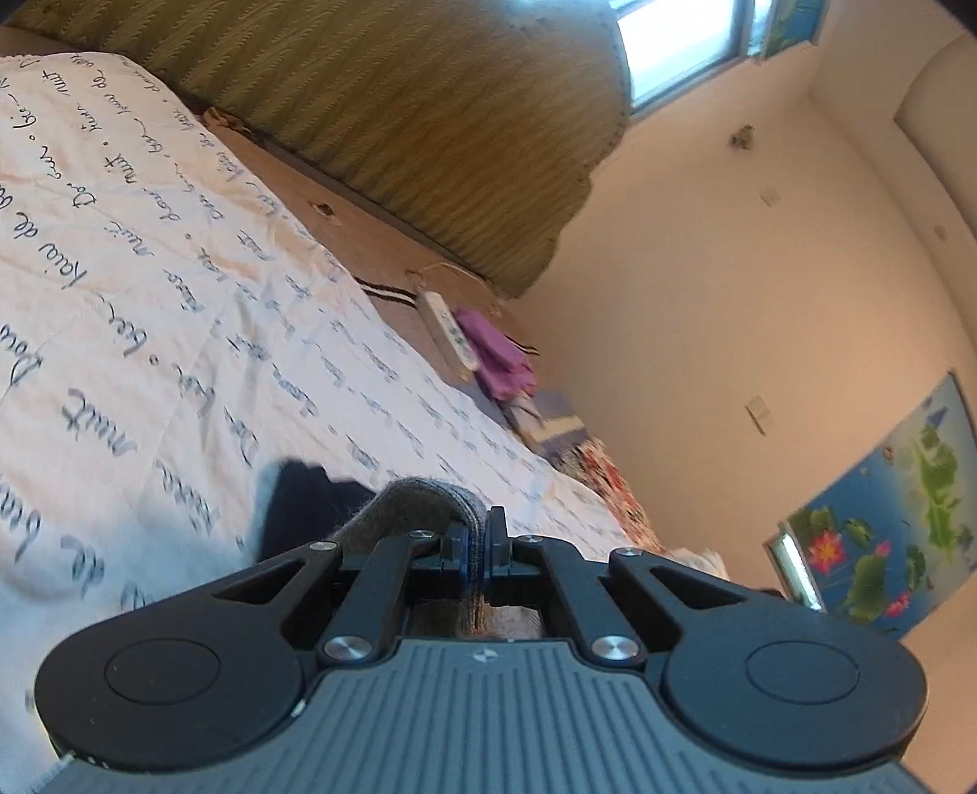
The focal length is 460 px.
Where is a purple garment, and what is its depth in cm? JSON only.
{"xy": [498, 354], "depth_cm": 93.3}
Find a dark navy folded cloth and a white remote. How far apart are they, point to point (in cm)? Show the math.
Dark navy folded cloth: pixel (305, 507), depth ≈ 26.3 cm
White remote: pixel (449, 333), depth ≈ 82.4 cm
Difference in the image plane ≈ 20.8 cm
Depth difference = 82.4 − 26.3 = 56.1 cm
Straight-line distance = √(difference in the image plane² + depth difference²) = √(20.8² + 56.1²) = 59.8 cm
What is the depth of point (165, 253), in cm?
25.5
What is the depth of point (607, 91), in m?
1.006
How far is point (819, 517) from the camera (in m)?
1.785
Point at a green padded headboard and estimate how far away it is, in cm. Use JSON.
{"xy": [397, 110], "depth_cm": 74.7}
